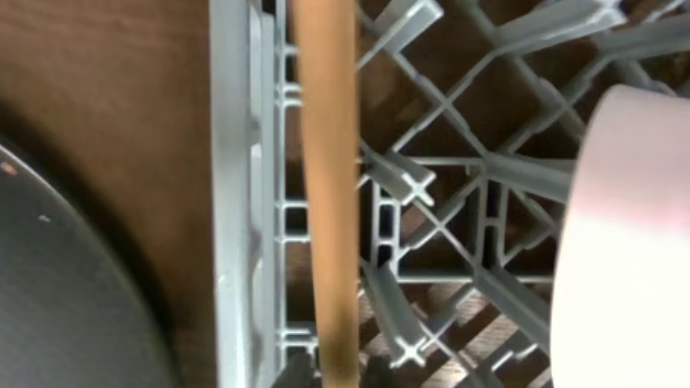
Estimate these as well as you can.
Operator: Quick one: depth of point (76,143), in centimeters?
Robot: 23.1 centimeters.
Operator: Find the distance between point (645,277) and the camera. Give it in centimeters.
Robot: The depth is 14.0 centimeters.
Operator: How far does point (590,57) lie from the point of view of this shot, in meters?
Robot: 0.230 meters, roughly.
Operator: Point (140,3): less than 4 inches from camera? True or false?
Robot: False
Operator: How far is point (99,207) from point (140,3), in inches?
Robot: Looks like 3.9 inches.
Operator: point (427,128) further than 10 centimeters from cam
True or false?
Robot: True
